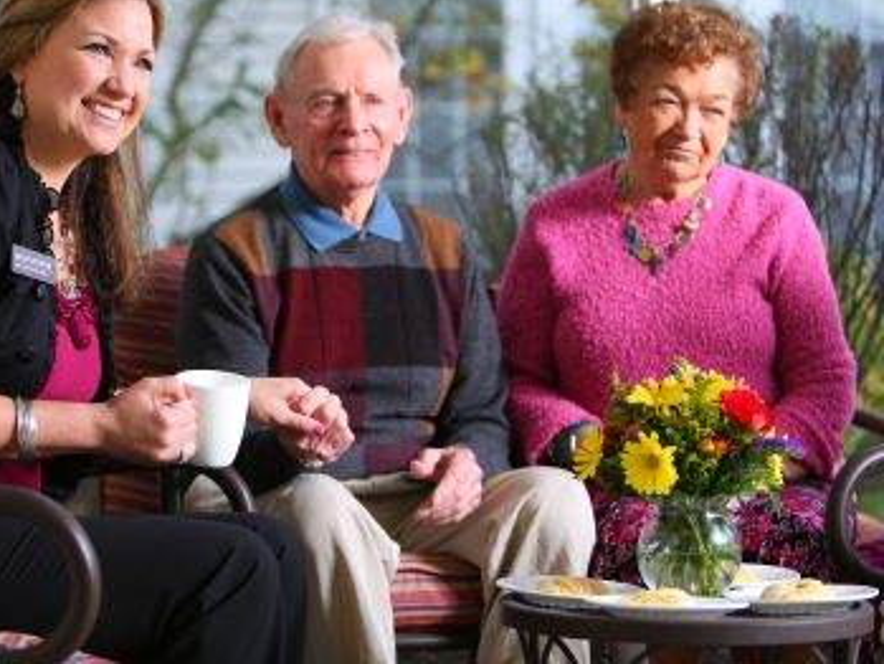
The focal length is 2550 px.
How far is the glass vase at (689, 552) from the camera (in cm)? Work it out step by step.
Edge pixels: (637, 546), (740, 546)
Real size ~ 14.1 cm
Apparent size = 740 - 637 = 103 px
Distance from the camera = focal length * real size / apparent size = 2550 * 14.1 / 103 = 349.1 cm
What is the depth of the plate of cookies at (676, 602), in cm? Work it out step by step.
Edge pixels: (583, 599), (749, 604)
Real size ~ 22.1 cm
Apparent size = sqrt((749 - 583)**2 + (604 - 599)**2) = 166 px
Distance from the camera = focal length * real size / apparent size = 2550 * 22.1 / 166 = 339.5 cm
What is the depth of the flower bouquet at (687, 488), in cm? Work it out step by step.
Edge pixels: (750, 386), (641, 581)
Real size ~ 30.5 cm
Apparent size = sqrt((750 - 641)**2 + (581 - 386)**2) = 223 px
Distance from the camera = focal length * real size / apparent size = 2550 * 30.5 / 223 = 348.8 cm
